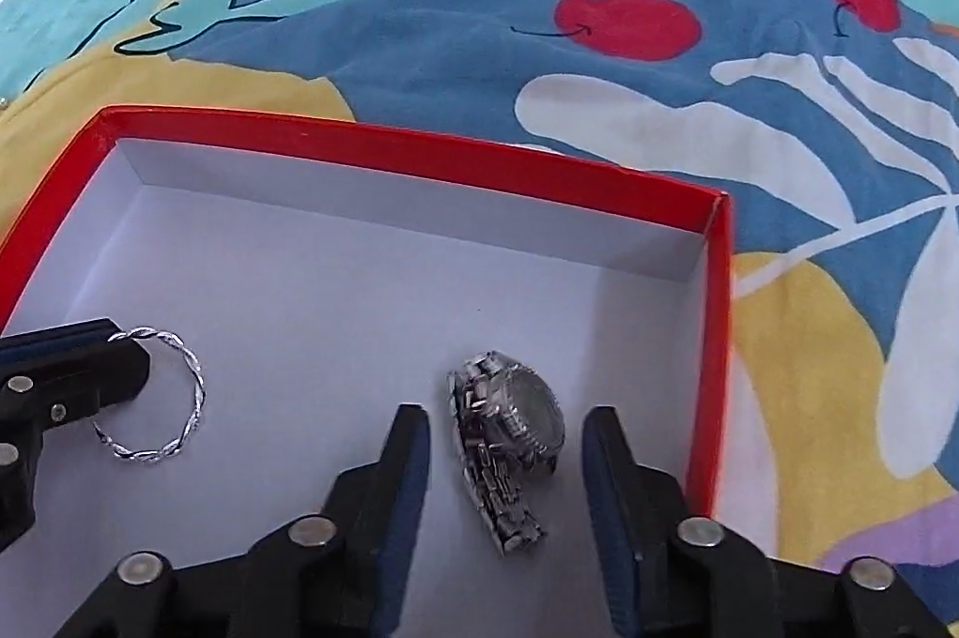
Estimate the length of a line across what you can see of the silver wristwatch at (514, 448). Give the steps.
Real size ~ 2.5 cm
Edges: (461, 459), (564, 439)
Apparent size = sqrt((564 - 461)**2 + (459 - 439)**2) = 105 px
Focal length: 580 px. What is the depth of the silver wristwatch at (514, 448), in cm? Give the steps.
Depth = focal length * real size / apparent size = 580 * 2.5 / 105 = 13.8 cm
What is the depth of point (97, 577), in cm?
11.6
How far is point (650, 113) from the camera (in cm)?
18.7
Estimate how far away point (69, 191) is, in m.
0.155
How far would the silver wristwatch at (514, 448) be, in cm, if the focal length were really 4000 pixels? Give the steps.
Depth = focal length * real size / apparent size = 4000 * 2.5 / 105 = 95.2 cm
